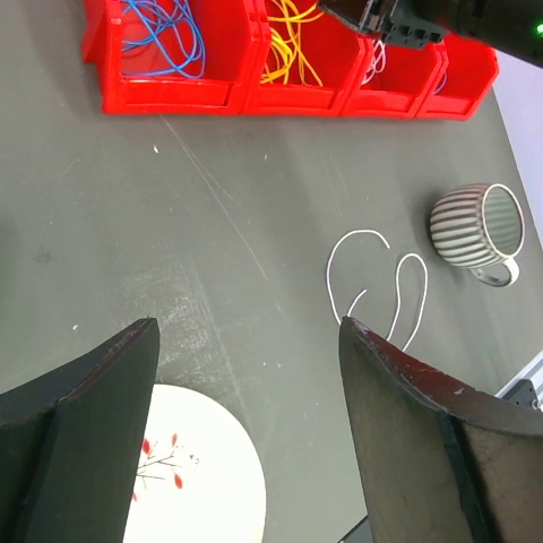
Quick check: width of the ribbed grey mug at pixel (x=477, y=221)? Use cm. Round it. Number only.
11
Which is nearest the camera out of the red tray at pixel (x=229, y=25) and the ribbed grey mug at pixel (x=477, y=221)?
red tray
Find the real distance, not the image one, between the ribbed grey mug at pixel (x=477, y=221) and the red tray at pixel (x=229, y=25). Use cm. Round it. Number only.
33
